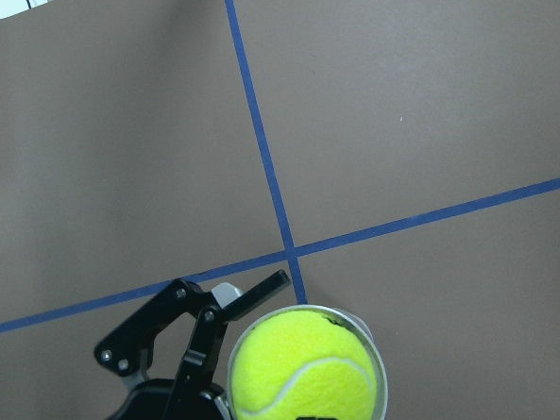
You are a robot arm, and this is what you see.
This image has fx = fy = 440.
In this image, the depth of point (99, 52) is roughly 533 mm.
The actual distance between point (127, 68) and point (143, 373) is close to 407 mm.
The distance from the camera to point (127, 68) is 521 mm.
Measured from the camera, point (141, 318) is 224 mm away.
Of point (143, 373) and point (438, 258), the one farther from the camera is point (438, 258).
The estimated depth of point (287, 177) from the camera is 457 mm.
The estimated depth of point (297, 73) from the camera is 480 mm.
